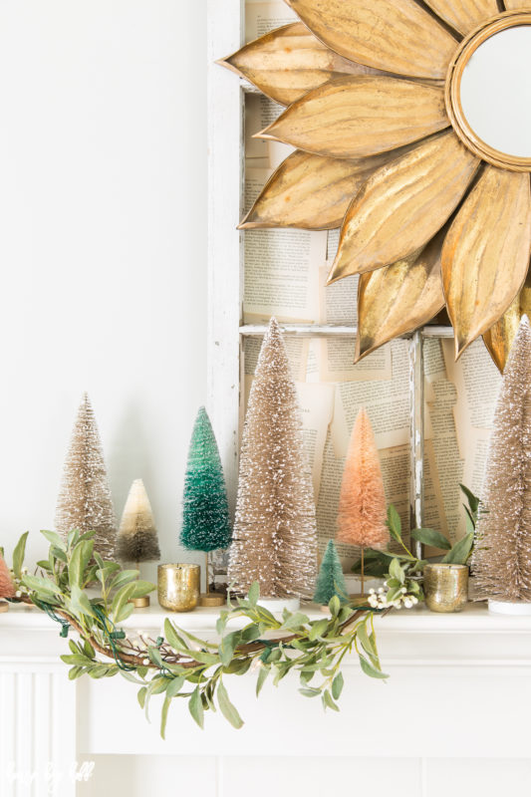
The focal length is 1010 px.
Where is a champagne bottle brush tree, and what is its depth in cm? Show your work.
Position in the image: (274, 486)
Opposite edges: (272, 319), (276, 598)
Size in pixels = √((276 − 272)² + (598 − 319)²) = 279 px
True size ≈ 39.7 cm
Depth = focal length × true size / size in pixels = 1010 × 39.7 / 279 = 143.7 cm
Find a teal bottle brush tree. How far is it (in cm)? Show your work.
Position in the image: (204, 500)
Opposite edges: (202, 406), (208, 604)
Size in pixels = √((208 − 202)² + (604 − 406)²) = 198 px
True size ≈ 28.8 cm
Depth = focal length × true size / size in pixels = 1010 × 28.8 / 198 = 146.9 cm
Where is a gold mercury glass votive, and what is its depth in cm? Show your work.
Position in the image: (178, 587)
Opposite edges: (177, 611), (179, 564)
Size in pixels = √((179 − 177)² + (611 − 564)²) = 47 px
True size ≈ 6.7 cm
Depth = focal length × true size / size in pixels = 1010 × 6.7 / 47 = 144.0 cm
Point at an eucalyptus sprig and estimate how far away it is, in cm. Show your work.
Position in the image: (182, 648)
Opposite edges: (18, 597), (383, 677)
Size in pixels = √((383 − 18)² + (677 − 597)²) = 374 px
True size ≈ 51.3 cm
Depth = focal length × true size / size in pixels = 1010 × 51.3 / 374 = 138.5 cm
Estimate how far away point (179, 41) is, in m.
1.598
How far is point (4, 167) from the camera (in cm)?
161.5
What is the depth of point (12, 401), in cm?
160.8
